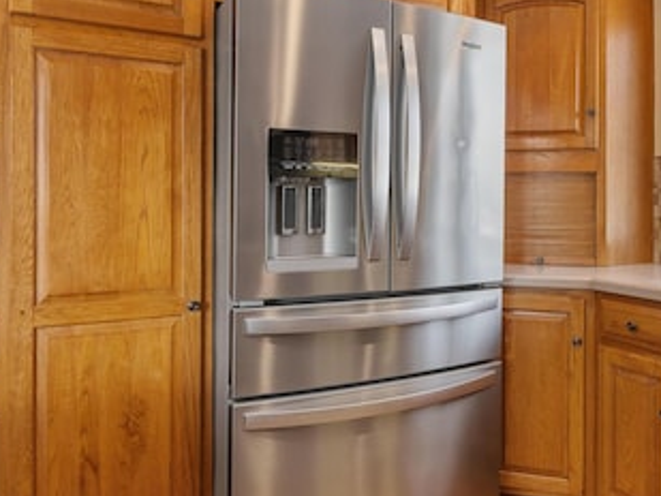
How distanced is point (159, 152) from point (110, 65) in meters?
0.27

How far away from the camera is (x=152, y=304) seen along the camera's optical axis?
1.82 metres

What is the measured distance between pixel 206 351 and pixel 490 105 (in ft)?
3.95

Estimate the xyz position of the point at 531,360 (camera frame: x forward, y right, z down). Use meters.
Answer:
(2.21, 0.76, 0.42)

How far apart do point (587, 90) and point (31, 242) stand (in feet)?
6.87

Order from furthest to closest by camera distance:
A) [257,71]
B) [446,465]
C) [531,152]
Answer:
[531,152]
[446,465]
[257,71]

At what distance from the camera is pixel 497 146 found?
2.00m

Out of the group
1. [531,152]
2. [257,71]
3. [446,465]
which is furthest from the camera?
[531,152]

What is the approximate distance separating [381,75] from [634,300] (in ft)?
3.72

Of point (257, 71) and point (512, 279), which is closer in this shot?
point (257, 71)

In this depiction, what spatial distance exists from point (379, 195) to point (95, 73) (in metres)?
0.85

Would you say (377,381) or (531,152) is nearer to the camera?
(377,381)

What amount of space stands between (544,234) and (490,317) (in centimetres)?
72

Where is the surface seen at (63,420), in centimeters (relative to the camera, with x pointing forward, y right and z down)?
(177, -69, 45)

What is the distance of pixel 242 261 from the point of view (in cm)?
170

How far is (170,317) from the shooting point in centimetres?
184

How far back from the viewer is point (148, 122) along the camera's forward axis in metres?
1.78

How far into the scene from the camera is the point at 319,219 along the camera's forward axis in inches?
73.8

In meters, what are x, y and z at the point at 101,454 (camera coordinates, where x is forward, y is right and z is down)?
(1.81, -0.61, 0.56)

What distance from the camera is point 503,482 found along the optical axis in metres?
2.29

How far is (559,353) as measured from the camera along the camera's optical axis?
216cm

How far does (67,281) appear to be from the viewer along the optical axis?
174 cm
